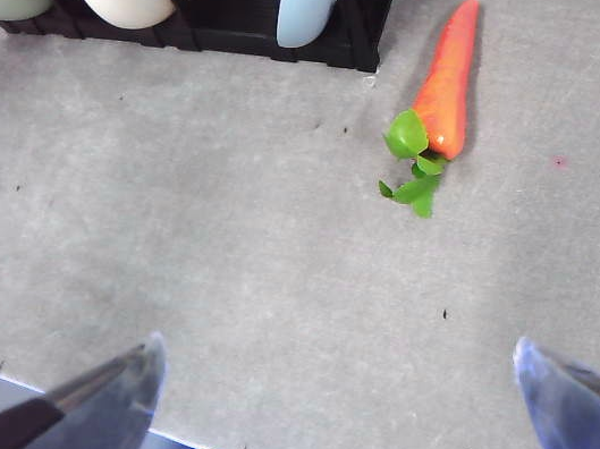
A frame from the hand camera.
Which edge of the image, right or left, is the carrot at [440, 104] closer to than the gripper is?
Right
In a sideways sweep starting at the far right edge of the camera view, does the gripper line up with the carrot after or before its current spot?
Before
